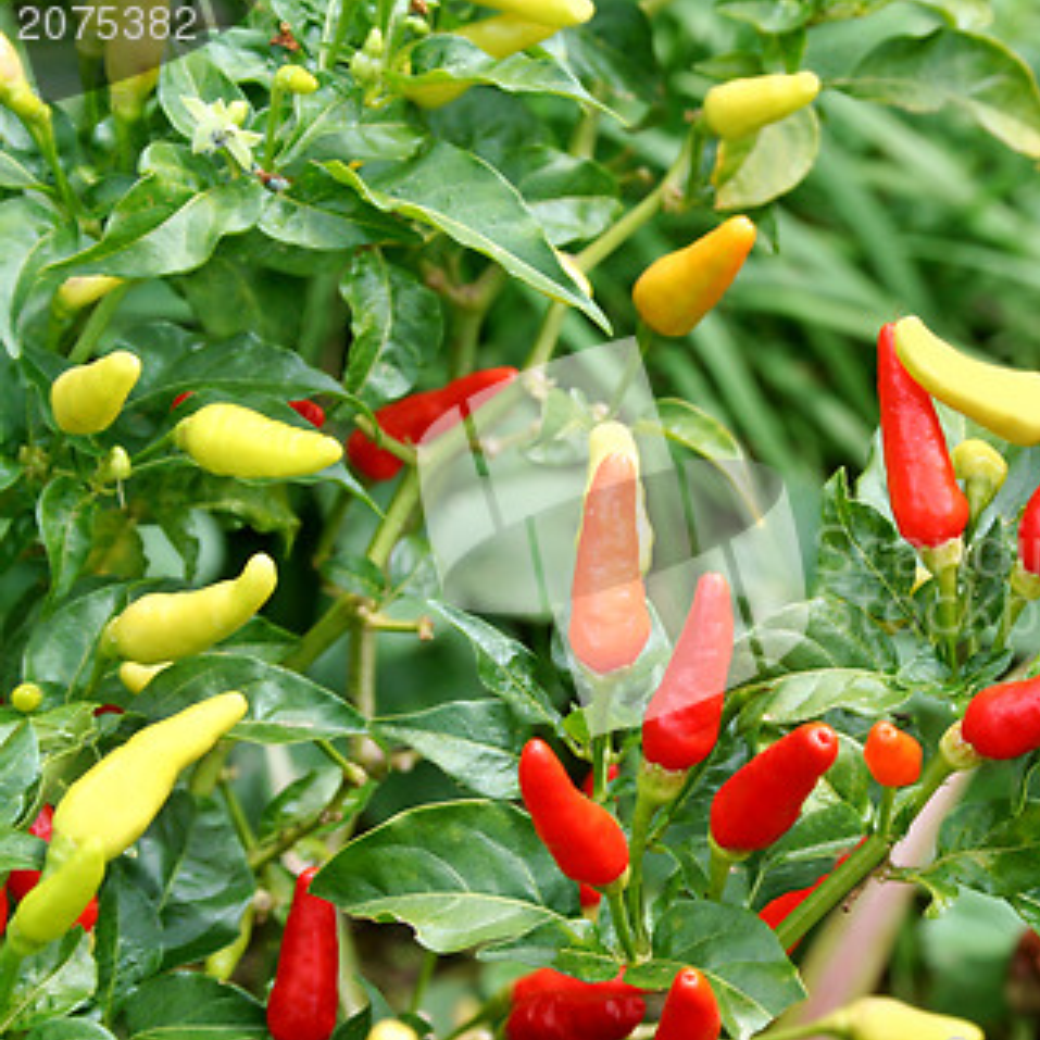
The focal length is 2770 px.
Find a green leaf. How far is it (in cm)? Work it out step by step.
Location: (471, 216)
Opposite edges: (324, 164), (608, 324)
Size in the image = √((608 - 324)² + (324 - 164)²) = 326 px
Real size ≈ 5.7 cm
Depth = focal length · real size / size in the image = 2770 · 5.7 / 326 = 48.4 cm
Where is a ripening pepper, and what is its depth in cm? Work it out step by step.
Location: (917, 461)
Opposite edges: (885, 327), (943, 562)
Size in the image = √((943 - 885)² + (562 - 327)²) = 242 px
Real size ≈ 4.0 cm
Depth = focal length · real size / size in the image = 2770 · 4.0 / 242 = 45.8 cm
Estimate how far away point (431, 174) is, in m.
0.488
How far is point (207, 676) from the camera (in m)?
0.482
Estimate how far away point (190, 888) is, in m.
0.513
